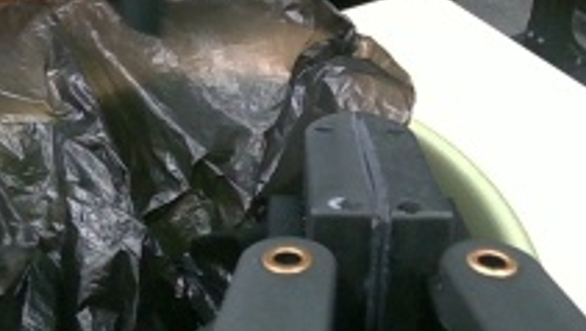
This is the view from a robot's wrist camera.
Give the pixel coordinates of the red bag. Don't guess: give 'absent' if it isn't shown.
absent
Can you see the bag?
Yes.
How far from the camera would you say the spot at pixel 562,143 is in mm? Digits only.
502
